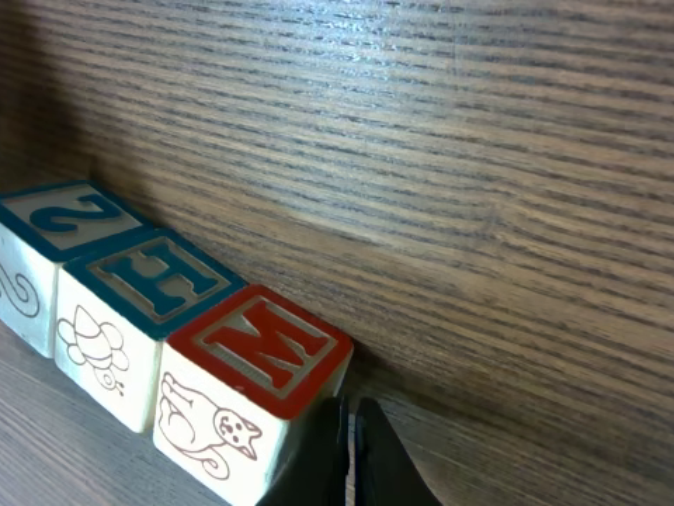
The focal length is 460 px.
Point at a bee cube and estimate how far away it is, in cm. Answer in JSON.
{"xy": [138, 287], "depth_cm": 9.8}
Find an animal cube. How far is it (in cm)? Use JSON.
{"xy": [257, 357], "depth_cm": 9.1}
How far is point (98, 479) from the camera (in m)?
0.187
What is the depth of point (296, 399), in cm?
8.5
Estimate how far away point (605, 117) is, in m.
0.069
